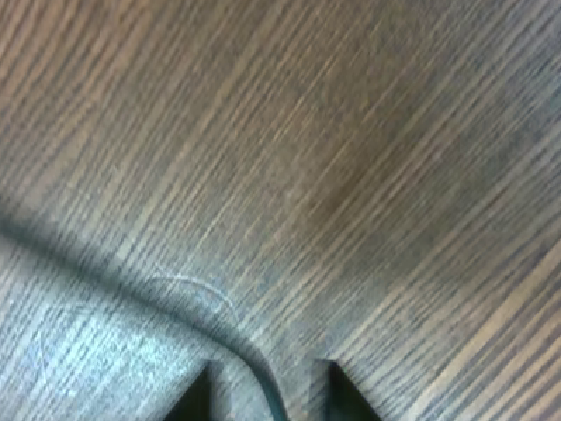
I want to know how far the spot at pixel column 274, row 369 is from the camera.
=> Depth: 0.135 meters.
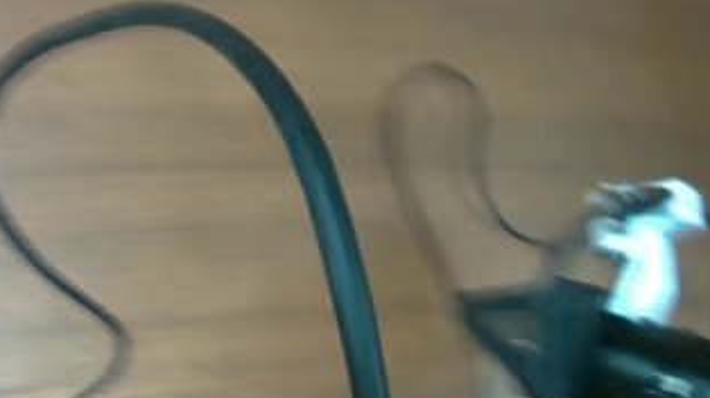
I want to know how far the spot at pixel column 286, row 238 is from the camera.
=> Depth: 0.490 meters.
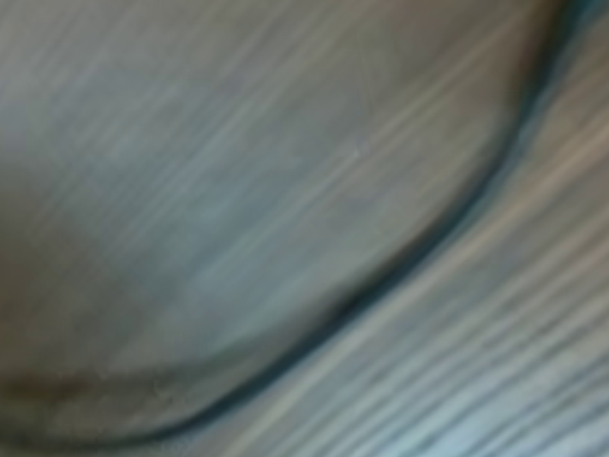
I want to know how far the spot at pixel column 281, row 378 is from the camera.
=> Depth: 0.187 meters.
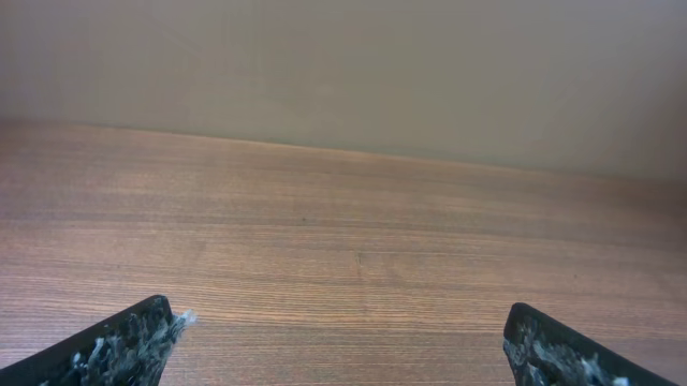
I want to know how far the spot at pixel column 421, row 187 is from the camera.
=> Depth: 0.540 meters.
